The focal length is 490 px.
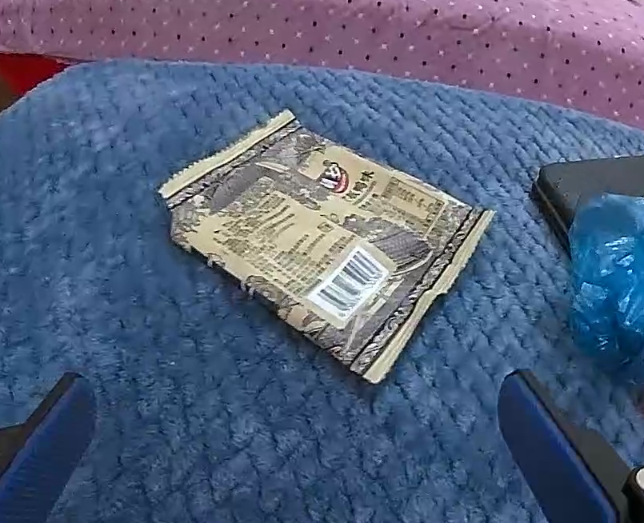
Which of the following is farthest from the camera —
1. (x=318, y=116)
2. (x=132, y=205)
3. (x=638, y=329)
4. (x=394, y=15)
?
(x=394, y=15)

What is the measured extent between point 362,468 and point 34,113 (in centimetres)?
28.6

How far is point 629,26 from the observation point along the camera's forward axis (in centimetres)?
72.9

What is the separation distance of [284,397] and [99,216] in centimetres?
12.2

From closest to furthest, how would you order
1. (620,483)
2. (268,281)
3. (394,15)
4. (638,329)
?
1. (620,483)
2. (638,329)
3. (268,281)
4. (394,15)

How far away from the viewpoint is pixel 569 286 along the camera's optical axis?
20.3 centimetres

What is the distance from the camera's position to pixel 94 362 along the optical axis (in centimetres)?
15.8

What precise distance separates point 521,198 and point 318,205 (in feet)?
0.36

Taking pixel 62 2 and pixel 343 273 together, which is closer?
pixel 343 273

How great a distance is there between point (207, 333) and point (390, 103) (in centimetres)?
18.7

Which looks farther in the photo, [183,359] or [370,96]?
[370,96]

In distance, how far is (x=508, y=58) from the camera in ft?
2.47

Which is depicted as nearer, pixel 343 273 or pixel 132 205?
pixel 343 273

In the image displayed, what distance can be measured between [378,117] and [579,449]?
229mm

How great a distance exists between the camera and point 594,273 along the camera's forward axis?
157 millimetres

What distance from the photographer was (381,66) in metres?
0.80

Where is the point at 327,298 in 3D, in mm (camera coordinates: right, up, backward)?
(2, -13, -180)

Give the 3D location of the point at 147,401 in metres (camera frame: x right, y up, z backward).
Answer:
(-0.057, -0.046, -0.151)

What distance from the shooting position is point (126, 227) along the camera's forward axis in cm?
20.7

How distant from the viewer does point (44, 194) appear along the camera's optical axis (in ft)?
0.71

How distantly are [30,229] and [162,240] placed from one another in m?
0.07

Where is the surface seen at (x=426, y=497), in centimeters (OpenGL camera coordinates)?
(3.3, -7.2, -13.7)

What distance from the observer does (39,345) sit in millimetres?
159
